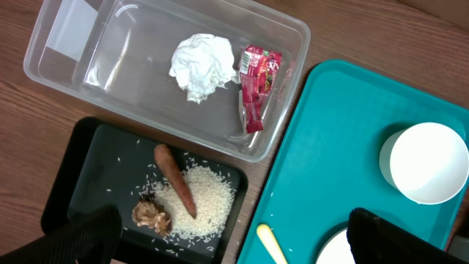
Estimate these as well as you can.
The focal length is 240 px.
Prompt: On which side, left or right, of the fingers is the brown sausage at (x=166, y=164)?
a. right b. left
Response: b. left

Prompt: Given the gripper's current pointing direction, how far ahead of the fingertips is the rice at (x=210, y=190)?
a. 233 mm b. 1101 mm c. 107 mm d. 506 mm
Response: a. 233 mm

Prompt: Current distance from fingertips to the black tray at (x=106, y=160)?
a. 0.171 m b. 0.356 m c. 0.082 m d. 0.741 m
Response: b. 0.356 m

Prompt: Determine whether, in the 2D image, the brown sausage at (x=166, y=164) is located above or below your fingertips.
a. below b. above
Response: b. above

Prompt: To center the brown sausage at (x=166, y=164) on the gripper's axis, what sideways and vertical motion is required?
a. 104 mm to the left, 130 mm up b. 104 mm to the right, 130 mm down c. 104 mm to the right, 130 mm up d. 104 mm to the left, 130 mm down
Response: d. 104 mm to the left, 130 mm down

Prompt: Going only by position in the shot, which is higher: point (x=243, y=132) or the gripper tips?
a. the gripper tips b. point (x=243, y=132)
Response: b. point (x=243, y=132)

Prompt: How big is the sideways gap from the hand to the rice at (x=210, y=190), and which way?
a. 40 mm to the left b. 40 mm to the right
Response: a. 40 mm to the left

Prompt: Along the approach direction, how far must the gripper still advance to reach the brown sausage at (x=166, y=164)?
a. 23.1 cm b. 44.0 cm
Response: a. 23.1 cm

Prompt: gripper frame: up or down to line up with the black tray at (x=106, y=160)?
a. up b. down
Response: b. down

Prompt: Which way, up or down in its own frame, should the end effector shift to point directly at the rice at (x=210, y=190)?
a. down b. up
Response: a. down

